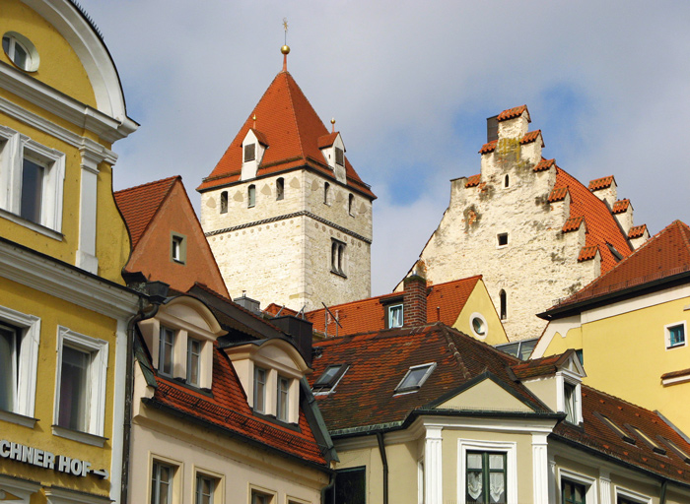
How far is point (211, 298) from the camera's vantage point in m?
26.1

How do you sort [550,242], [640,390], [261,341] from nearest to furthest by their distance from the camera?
[261,341] → [640,390] → [550,242]

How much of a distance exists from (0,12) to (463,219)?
42.1 meters

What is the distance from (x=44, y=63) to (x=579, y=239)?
38.7m

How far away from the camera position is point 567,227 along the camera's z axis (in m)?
56.2

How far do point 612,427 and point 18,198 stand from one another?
14.8 metres

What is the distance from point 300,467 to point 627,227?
42.4 metres

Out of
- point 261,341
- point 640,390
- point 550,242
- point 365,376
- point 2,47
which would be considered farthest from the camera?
point 550,242

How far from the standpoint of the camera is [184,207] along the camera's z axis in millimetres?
30250

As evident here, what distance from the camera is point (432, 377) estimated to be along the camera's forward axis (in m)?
25.6

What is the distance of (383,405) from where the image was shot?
83.4 feet

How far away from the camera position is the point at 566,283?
55156 millimetres

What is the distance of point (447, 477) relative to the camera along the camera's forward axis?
2328 cm

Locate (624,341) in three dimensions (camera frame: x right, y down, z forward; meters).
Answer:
(7.10, 2.27, 36.66)

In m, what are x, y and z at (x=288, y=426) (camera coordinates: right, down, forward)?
(-0.91, 2.82, 23.27)

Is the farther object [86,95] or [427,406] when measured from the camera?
[427,406]

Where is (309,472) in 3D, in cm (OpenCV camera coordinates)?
(-58, 354, 2320)

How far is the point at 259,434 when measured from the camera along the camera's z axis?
22.1 m

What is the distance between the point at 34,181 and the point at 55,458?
3669 millimetres

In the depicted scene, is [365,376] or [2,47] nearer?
[2,47]

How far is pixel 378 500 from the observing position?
24.4 m

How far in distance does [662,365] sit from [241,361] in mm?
15954

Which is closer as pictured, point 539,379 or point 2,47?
point 2,47
